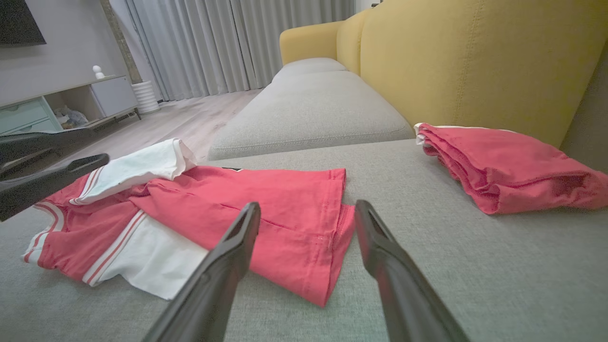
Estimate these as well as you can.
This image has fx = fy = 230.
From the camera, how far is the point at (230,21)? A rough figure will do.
~300 cm
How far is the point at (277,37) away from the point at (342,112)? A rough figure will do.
~309 cm
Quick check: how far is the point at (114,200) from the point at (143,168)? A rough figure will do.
~5 cm
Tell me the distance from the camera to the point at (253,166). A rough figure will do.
~37 cm
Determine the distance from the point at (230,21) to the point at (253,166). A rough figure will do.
~352 cm
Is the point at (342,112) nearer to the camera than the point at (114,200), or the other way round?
the point at (114,200)
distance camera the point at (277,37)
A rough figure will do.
~309 cm
